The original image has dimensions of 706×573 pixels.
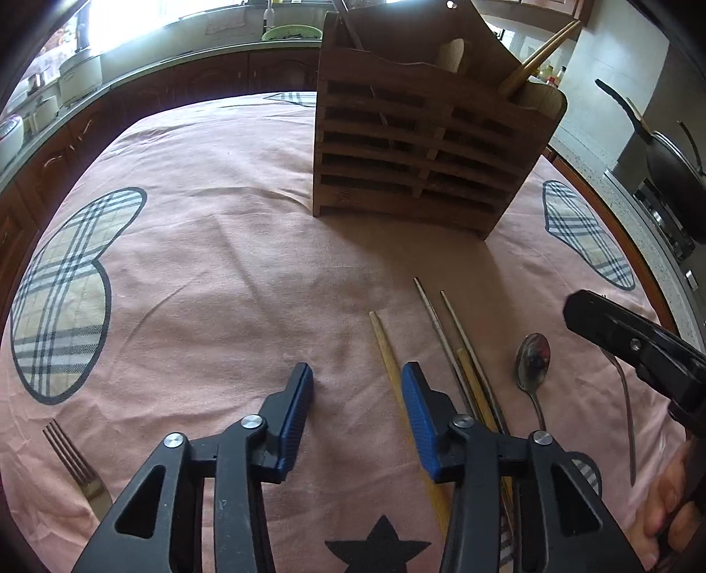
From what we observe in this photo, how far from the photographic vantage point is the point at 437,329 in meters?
0.16

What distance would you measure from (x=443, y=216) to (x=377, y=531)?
214mm

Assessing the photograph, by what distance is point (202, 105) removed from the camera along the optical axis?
32.6 centimetres

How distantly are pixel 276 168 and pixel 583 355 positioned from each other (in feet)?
1.04

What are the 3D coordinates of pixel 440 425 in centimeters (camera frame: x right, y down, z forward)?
(2.7, 3.9, 7.8)

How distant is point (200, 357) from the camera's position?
0.13m

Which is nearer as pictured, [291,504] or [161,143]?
[291,504]

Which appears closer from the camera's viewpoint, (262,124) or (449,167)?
(449,167)

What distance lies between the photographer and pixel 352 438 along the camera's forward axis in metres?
0.12

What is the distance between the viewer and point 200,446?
7.0 centimetres

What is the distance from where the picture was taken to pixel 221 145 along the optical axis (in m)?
0.24

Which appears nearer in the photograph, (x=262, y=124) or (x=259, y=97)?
(x=262, y=124)

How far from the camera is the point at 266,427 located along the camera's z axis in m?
0.08

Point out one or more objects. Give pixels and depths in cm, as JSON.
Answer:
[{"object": "utensil holder", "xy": [414, 146], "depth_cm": 15.2}, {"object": "tablecloth", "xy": [230, 246], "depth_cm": 16.8}]

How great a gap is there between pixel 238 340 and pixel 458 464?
0.12 meters

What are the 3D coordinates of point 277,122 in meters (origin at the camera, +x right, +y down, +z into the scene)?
(-0.095, -0.225, 0.281)

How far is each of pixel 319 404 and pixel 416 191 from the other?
153 mm

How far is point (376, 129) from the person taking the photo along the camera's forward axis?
141 mm
